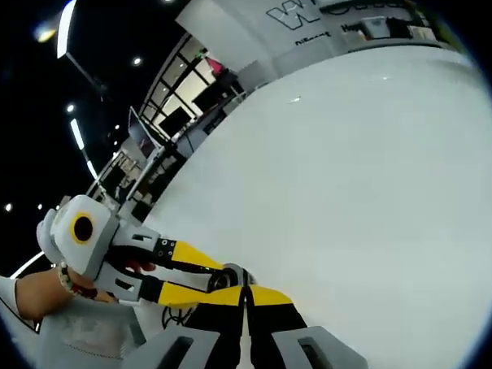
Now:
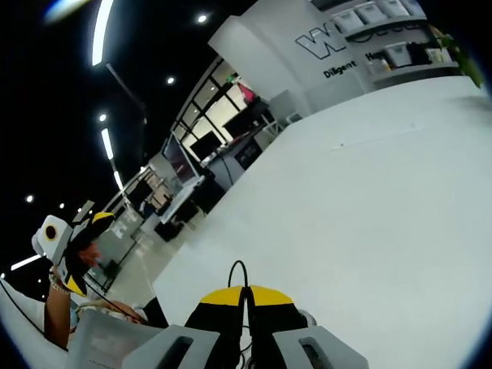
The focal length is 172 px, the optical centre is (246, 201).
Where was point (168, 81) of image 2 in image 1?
[135, 62]
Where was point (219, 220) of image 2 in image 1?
[180, 188]
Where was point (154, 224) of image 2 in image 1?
[130, 208]
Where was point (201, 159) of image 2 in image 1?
[170, 136]
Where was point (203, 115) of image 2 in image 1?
[173, 92]
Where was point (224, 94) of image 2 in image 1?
[193, 70]
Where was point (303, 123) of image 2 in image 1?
[269, 86]
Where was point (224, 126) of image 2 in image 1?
[193, 101]
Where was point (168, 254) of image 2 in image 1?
hidden
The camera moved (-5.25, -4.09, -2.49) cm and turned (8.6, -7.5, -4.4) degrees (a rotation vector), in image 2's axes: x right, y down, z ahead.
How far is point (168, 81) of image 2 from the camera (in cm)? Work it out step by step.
In image 1: (135, 62)
Lens distortion: too large to triangulate
Estimated depth ≈ 249.1 cm
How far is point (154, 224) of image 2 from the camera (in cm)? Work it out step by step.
In image 1: (130, 208)
Lens distortion: too large to triangulate
Estimated depth ≈ 327.1 cm
